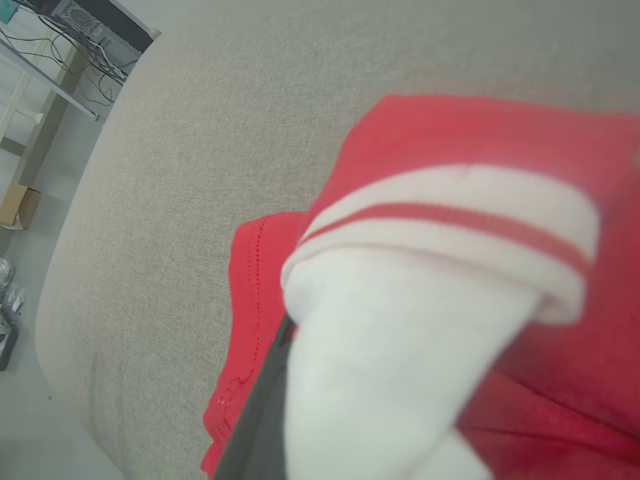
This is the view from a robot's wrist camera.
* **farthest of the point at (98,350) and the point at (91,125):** the point at (91,125)
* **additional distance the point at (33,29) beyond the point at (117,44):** 300 mm
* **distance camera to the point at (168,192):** 250 mm
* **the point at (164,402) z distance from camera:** 196 mm
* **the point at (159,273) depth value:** 227 mm
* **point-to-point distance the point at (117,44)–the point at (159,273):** 1379 mm
